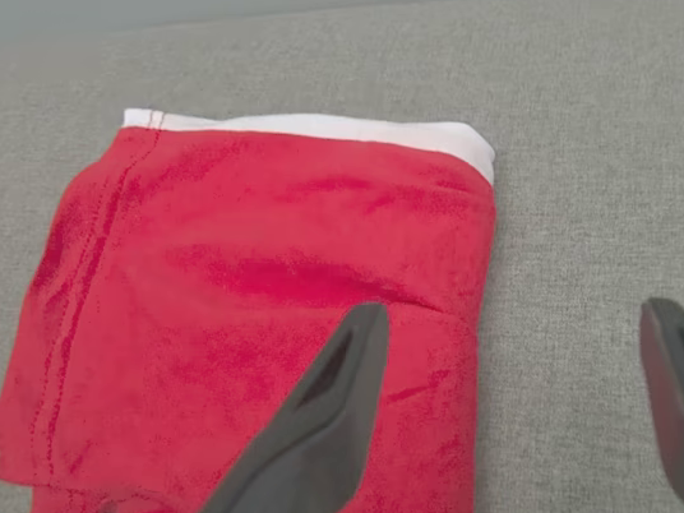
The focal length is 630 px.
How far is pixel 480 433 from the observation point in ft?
0.695

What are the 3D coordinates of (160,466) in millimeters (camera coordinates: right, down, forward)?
(-50, 60, 204)

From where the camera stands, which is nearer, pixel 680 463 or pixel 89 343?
pixel 680 463

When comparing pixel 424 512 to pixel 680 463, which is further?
pixel 424 512

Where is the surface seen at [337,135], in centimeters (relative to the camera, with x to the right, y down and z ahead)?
(-0.1, -4.6, 24.6)

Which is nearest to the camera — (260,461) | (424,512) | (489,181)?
(260,461)

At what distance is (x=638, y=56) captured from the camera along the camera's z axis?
0.255 m

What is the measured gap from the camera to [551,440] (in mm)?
202

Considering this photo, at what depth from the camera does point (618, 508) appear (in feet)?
0.612

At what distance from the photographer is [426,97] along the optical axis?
0.288 m

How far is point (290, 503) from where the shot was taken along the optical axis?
76 millimetres

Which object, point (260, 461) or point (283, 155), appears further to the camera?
point (283, 155)

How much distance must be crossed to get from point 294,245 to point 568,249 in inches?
3.87

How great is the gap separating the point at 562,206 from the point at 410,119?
85mm

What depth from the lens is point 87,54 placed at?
1.380ft

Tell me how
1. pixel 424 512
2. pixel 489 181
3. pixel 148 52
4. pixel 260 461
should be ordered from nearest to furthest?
pixel 260 461 → pixel 424 512 → pixel 489 181 → pixel 148 52

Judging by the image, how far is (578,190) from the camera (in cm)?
23.5

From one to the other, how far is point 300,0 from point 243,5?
0.074m

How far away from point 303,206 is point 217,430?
7.6cm

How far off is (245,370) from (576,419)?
0.348 ft

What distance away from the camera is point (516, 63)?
0.280 m

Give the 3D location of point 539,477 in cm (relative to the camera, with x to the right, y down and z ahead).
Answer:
(6.2, 7.2, 19.9)

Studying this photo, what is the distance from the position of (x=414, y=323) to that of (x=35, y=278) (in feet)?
0.440
